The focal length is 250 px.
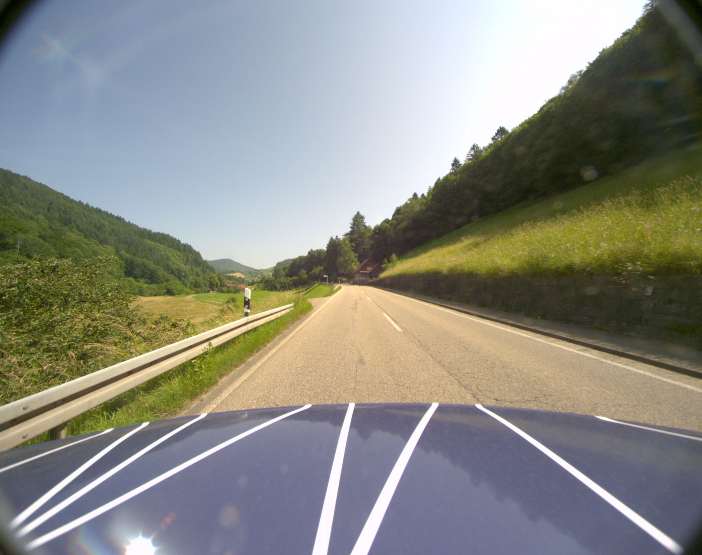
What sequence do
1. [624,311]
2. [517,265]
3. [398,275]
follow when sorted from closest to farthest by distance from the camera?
[624,311] < [517,265] < [398,275]

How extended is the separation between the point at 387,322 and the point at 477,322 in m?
3.49

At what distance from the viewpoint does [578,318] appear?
7382 mm

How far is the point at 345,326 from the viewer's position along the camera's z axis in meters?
8.80

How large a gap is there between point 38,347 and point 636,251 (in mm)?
12564

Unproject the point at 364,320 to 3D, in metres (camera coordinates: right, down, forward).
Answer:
(0.50, 1.65, 9.98)

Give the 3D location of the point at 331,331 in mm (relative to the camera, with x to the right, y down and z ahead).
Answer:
(-681, 1668, 8030)

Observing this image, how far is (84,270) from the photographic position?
6998mm

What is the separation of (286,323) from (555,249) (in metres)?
10.2

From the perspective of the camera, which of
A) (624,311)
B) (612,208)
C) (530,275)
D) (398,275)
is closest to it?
(624,311)

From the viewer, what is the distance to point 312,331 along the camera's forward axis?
812cm

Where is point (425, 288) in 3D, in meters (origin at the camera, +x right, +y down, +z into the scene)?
(6.87, 0.80, 23.34)

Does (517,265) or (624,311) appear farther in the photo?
(517,265)

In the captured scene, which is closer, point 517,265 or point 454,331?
point 454,331

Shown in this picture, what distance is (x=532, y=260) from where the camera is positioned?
9982 mm

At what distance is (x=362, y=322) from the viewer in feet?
31.4

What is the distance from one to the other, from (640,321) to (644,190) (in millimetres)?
17696

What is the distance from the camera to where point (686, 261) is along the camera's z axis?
5257mm

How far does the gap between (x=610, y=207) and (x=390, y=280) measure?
32998 millimetres

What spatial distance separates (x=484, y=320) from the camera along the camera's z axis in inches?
382

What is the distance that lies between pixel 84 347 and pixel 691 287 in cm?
1186

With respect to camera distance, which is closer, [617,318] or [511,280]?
[617,318]

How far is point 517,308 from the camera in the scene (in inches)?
398
